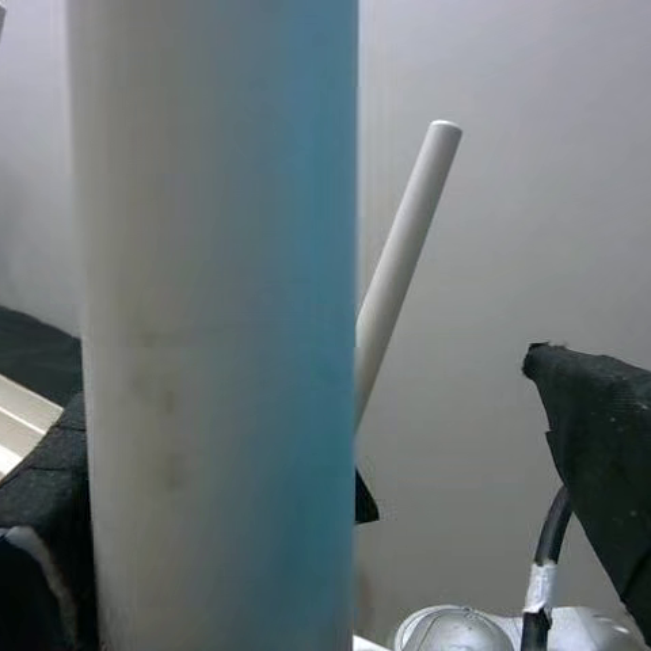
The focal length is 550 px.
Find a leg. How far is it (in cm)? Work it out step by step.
Location: (216, 339)
Opposite edges: (83, 325), (353, 325)
Size in pixels = 353 - 83 = 270 px
Physical size: about 3.1 cm
Distance from the camera = focal length * physical size / size in pixels = 550 * 3.1 / 270 = 6.3 cm
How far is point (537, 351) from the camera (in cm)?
10.0
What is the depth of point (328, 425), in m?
0.066
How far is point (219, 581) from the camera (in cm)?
6.0
